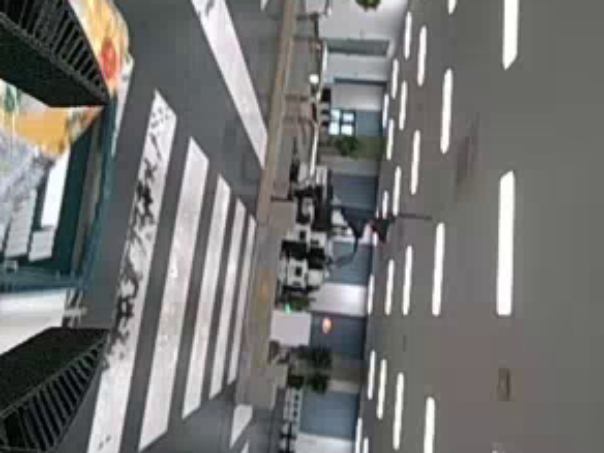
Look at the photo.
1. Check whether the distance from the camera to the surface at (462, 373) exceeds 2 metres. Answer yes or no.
Yes
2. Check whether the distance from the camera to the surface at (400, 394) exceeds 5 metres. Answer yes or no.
Yes
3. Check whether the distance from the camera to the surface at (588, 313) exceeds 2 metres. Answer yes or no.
Yes
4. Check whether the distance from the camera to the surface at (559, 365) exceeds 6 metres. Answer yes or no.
No
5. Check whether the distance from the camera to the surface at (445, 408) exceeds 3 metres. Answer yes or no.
Yes
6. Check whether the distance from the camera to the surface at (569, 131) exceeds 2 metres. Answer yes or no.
Yes
